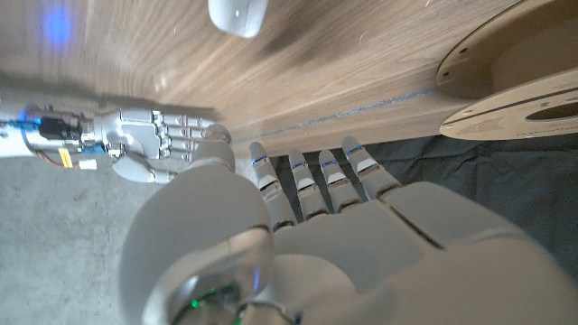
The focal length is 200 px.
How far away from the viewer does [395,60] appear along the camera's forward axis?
236mm

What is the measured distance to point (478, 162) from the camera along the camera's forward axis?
456mm

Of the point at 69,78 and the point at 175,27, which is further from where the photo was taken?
the point at 69,78

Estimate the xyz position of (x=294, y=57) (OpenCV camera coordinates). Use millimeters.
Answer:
(12, -119, 235)

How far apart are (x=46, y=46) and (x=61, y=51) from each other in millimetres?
12

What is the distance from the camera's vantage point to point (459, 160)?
478mm

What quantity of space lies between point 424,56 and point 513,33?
0.069m

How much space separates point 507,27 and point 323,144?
1.436ft

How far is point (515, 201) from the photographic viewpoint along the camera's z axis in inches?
16.36

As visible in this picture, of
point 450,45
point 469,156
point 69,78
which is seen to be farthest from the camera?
point 469,156

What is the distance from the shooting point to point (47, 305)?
0.575 m

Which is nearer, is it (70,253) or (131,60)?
(131,60)

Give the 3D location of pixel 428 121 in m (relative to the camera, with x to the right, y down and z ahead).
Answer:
(0.293, -0.087, 0.410)

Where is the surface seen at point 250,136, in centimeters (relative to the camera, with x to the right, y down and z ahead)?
(-9.2, -7.7, 54.2)

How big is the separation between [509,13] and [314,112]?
0.252 meters

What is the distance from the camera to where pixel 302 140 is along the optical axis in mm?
566

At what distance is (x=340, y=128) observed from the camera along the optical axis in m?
0.463

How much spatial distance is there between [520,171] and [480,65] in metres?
0.340

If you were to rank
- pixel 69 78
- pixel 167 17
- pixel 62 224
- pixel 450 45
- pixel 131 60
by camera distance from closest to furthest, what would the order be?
1. pixel 167 17
2. pixel 450 45
3. pixel 131 60
4. pixel 69 78
5. pixel 62 224

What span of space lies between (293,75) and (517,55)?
22.9cm

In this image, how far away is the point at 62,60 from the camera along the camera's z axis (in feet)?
0.836

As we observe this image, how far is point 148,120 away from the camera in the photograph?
1.202ft

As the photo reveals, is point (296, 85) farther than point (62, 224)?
No
